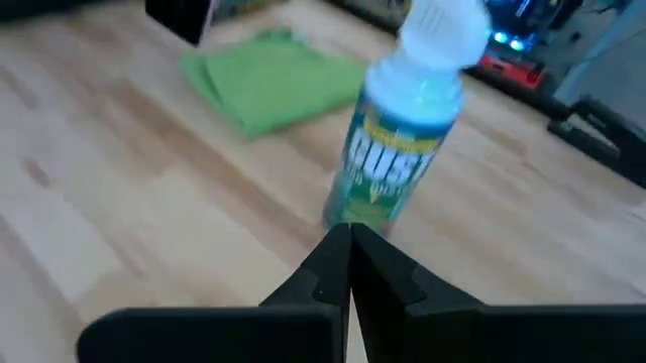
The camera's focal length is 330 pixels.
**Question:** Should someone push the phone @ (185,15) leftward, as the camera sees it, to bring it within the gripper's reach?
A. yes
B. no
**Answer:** B. no

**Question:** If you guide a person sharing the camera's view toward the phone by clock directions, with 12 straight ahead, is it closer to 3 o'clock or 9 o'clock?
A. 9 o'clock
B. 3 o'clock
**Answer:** A. 9 o'clock

